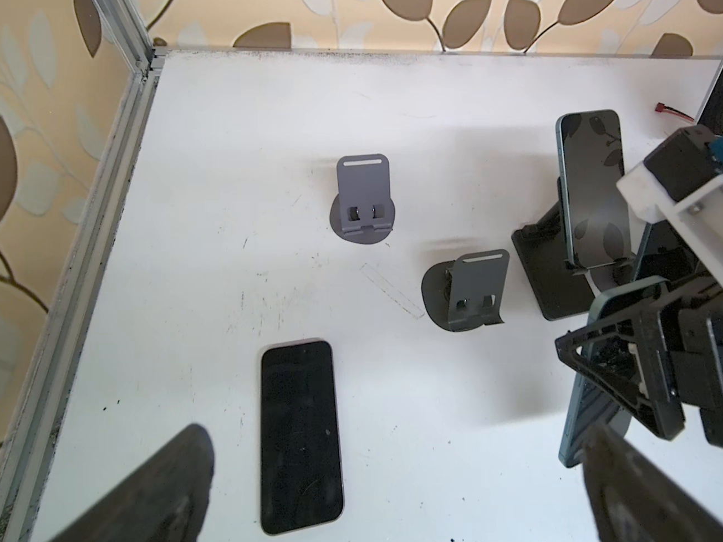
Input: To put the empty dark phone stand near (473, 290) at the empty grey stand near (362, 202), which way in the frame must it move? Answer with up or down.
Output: up
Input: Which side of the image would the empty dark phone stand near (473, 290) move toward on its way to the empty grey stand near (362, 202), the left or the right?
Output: left
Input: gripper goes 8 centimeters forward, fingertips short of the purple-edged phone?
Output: yep
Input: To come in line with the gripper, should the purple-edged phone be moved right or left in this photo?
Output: right
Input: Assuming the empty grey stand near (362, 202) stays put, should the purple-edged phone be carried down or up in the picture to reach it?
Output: up
